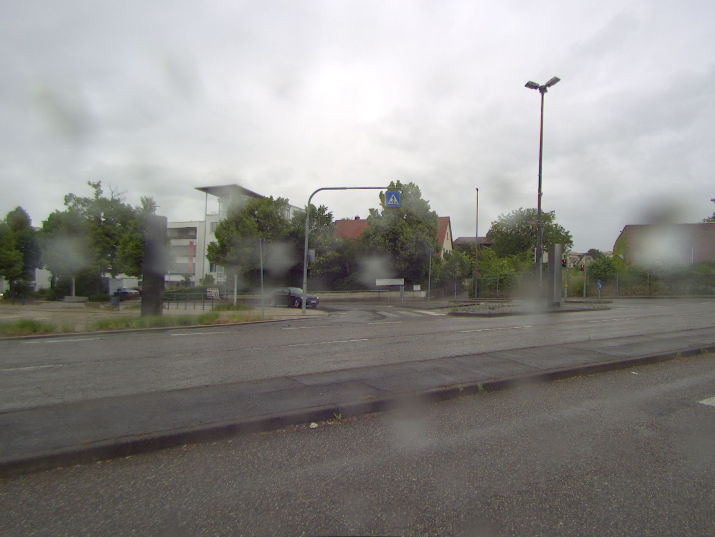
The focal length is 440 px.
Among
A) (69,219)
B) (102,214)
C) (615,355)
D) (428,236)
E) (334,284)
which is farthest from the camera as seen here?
(102,214)

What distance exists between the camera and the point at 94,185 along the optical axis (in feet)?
190

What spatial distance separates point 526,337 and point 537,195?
12.2 meters

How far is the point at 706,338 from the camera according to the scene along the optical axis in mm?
9253

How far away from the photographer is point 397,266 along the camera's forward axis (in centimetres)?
4558

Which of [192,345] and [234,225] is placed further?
[234,225]

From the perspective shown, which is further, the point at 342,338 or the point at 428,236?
the point at 428,236

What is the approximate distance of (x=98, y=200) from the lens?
188ft

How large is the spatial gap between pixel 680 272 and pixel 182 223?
7239cm

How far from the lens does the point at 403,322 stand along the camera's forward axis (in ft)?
44.3

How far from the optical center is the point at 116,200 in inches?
2313

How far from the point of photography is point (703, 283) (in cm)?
3754

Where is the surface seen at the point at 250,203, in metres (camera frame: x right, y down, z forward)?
(-11.79, -6.84, 48.55)

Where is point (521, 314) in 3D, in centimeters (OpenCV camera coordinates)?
(594, 161, 1589)

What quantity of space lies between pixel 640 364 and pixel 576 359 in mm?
1153

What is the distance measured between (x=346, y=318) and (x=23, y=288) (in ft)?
249

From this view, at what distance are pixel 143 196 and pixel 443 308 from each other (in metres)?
23.9

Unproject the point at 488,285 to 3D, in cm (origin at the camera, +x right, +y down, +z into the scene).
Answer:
(1283, 160, 4291)

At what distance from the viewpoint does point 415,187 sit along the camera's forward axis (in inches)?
1709

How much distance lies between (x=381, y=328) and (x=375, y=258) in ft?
111

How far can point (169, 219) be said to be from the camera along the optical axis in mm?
79979

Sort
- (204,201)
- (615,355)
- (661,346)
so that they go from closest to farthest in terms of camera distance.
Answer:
(615,355)
(661,346)
(204,201)

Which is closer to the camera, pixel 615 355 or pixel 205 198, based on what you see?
pixel 615 355
